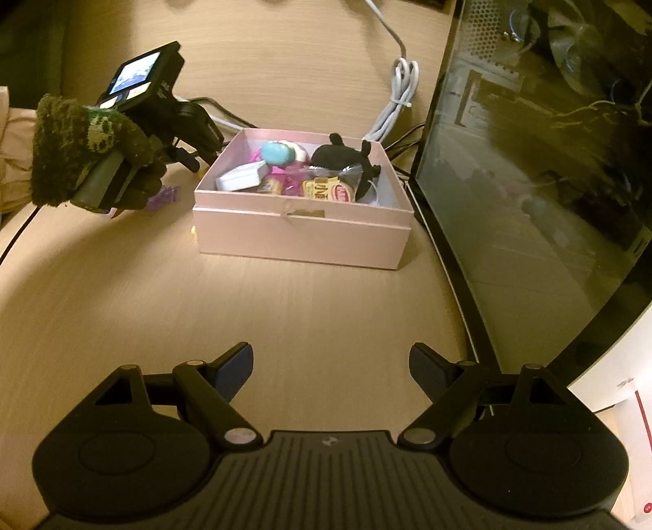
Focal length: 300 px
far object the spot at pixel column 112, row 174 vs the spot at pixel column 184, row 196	the spot at pixel column 184, row 196
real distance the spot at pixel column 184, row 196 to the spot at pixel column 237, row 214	15.4 centimetres
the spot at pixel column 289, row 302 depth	25.2 centimetres
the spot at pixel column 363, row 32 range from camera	33.1 centimetres
